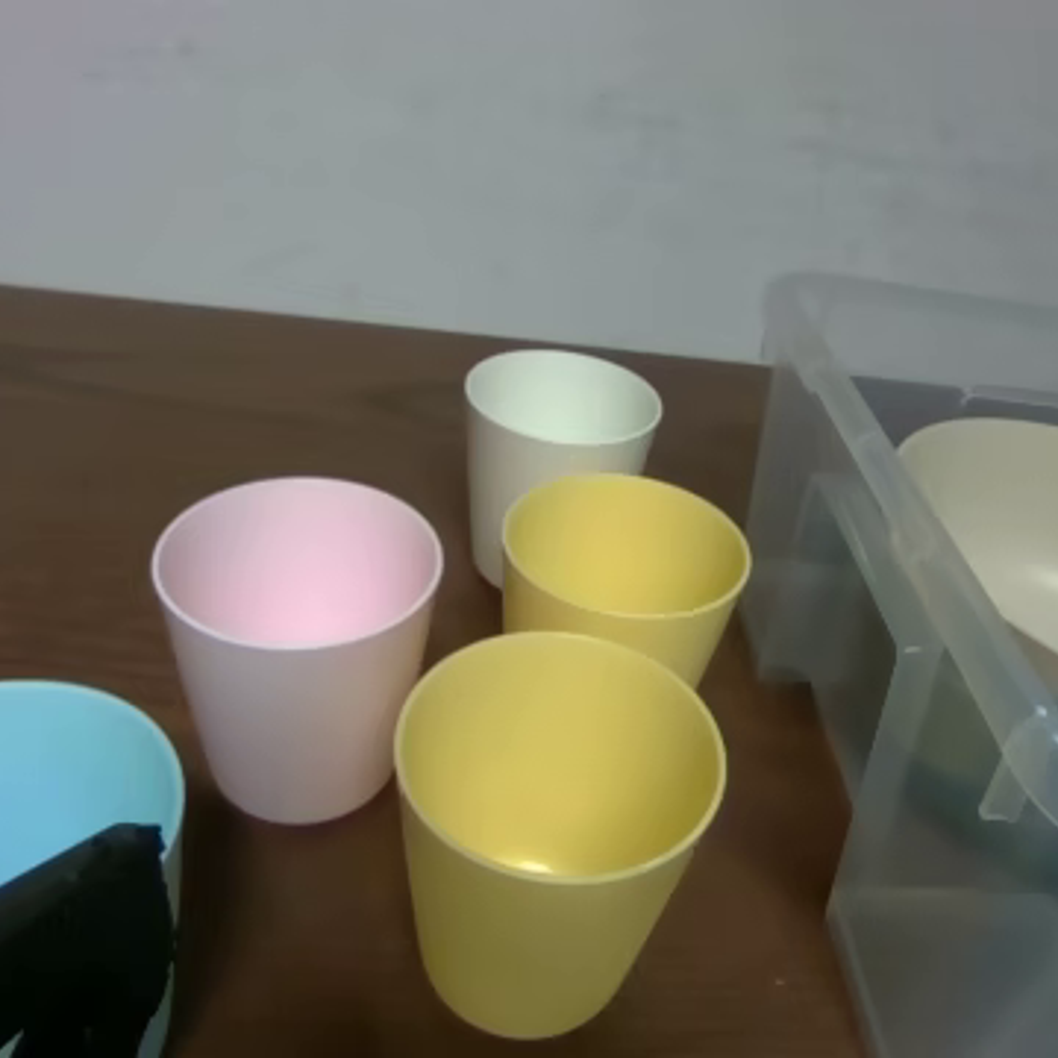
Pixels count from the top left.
Based on the photo, is the pink cup @ 295,562 narrow enough to grip with fingers that open to 10 cm? True or false? -> True.
Where the white cup @ 562,409 currently is, that's where the pink cup @ 295,562 should go; what's the move in the camera's left/right, up/down and forward/back directions? Report lengths in cm. -> Right: 7.8 cm, up: 5.9 cm, forward: 9.6 cm.
